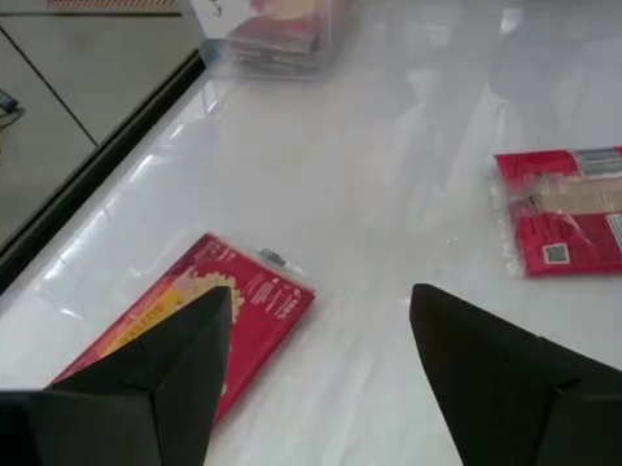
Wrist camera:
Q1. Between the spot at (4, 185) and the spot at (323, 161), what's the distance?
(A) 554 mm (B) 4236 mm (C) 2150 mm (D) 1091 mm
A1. C

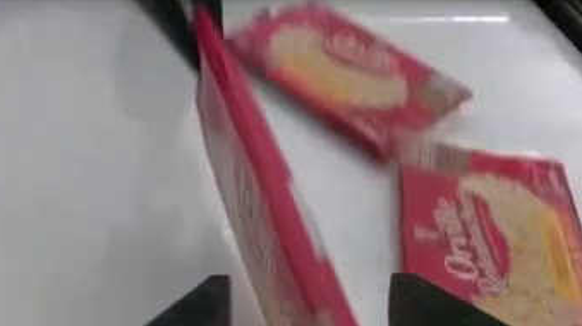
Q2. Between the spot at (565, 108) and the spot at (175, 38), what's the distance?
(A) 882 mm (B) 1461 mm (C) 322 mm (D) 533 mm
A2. C

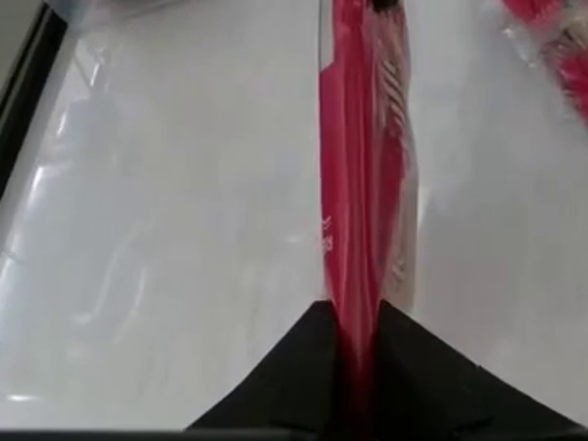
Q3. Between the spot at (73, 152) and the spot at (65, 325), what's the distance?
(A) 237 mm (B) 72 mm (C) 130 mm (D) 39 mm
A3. C

